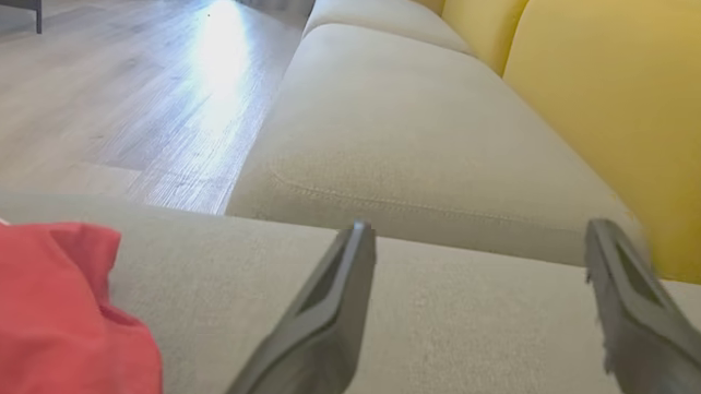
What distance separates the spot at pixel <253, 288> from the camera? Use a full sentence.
The camera sees the spot at pixel <253, 288> at a depth of 37.8 centimetres.

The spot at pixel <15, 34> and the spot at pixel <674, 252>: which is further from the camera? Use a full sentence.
Ranking the spot at pixel <15, 34> and the spot at pixel <674, 252> by depth, the farther comes out as the spot at pixel <15, 34>.

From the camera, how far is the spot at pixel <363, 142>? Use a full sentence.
Along the camera's viewing axis, the spot at pixel <363, 142> is 71.1 centimetres out.

